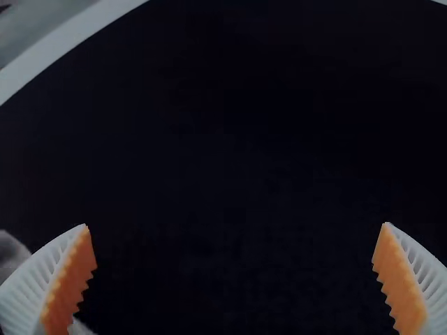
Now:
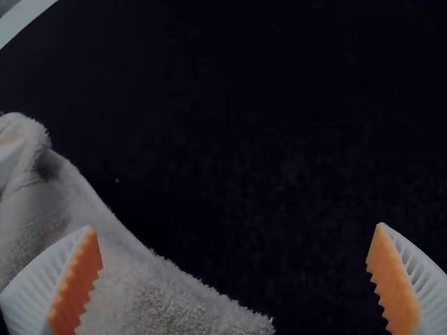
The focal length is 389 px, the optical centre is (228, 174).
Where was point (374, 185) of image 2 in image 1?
[274, 282]
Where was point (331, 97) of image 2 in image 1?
[247, 197]
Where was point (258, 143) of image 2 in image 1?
[177, 242]
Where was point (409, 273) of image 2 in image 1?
on the gripper
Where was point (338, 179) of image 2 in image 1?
[241, 275]
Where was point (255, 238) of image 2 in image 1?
[167, 323]
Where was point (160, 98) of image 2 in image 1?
[103, 195]
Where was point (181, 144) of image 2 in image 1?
[116, 239]
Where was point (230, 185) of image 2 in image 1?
[150, 278]
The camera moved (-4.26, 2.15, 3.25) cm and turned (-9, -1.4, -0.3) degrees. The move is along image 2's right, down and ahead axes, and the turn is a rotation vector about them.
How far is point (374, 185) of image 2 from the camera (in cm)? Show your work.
In image 1: (274, 282)
Lens distortion: too large to triangulate
Depth ≈ 18.2 cm
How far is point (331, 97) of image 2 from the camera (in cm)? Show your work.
In image 1: (247, 197)
Lens distortion: too large to triangulate
Depth ≈ 22.0 cm
